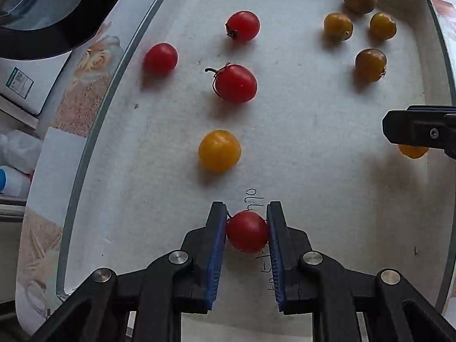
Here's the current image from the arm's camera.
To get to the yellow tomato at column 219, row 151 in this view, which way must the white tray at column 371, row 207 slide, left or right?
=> left
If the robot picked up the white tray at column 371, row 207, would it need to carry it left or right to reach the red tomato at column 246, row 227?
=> left
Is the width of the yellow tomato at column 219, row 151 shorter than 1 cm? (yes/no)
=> No.
